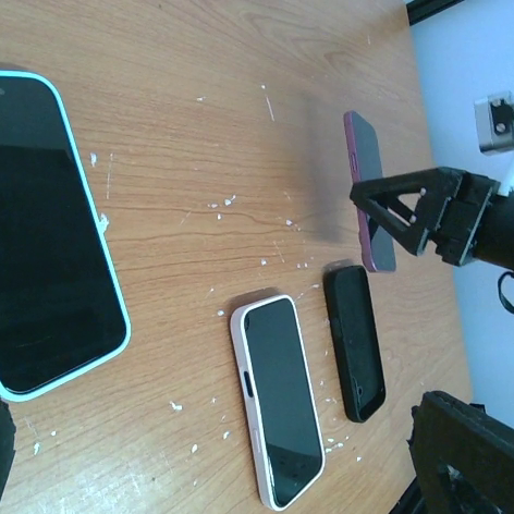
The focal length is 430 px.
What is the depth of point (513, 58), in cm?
68.5
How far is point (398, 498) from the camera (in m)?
0.477
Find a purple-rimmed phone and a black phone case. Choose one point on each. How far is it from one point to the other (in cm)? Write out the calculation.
Purple-rimmed phone: at (363, 142), depth ~ 40.1 cm
Black phone case: at (347, 296), depth ~ 43.3 cm
Offset across the image ~ 14.9 cm
Depth offset = 43.3 - 40.1 = 3.2 cm
Total distance = sqrt(offset across the image**2 + depth offset**2) = sqrt(14.9**2 + 3.2**2) = 15.2 cm
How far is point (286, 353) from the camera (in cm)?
34.0
